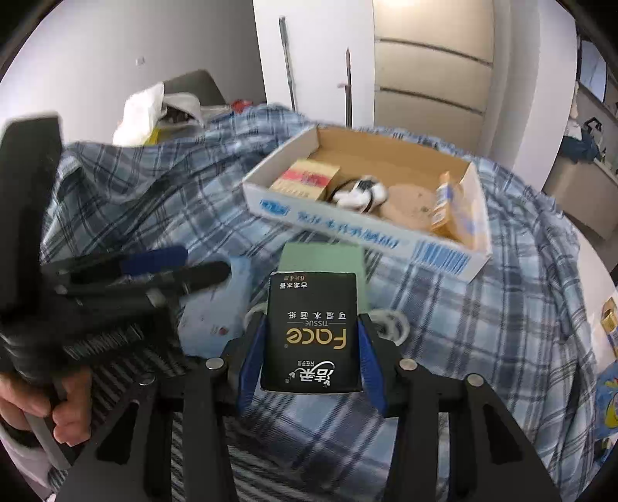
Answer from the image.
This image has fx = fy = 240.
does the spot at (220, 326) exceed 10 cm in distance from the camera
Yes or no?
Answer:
yes
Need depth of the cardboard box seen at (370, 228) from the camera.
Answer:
Somewhere near 19.1 cm.
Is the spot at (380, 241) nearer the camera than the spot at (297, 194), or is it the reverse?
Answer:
The spot at (380, 241) is closer.
